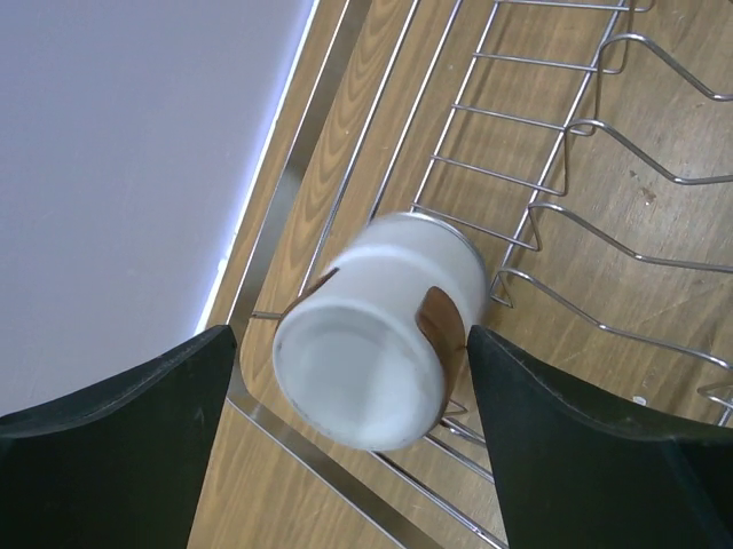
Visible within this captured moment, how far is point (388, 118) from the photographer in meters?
0.30

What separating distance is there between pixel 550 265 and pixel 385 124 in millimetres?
144

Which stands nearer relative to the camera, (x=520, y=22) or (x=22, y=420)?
(x=22, y=420)

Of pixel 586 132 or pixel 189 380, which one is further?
pixel 586 132

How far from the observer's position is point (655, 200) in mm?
222

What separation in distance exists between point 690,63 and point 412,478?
269mm

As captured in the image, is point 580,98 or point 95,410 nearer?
point 95,410

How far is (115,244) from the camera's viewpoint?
0.30m

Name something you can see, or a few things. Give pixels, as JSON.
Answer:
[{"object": "pale cup", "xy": [372, 332]}]

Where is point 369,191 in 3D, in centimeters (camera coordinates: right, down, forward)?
(0.0, -6.0, 30.4)

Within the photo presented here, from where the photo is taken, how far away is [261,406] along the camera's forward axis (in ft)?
1.10

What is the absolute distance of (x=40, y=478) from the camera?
2.49 inches

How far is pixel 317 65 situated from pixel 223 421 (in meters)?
0.28

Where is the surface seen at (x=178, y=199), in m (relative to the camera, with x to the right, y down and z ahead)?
(-0.140, -0.059, 0.327)

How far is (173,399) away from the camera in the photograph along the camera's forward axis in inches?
4.14

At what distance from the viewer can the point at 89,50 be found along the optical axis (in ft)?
0.82

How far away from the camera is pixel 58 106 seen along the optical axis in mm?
247

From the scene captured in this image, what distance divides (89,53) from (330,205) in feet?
0.54
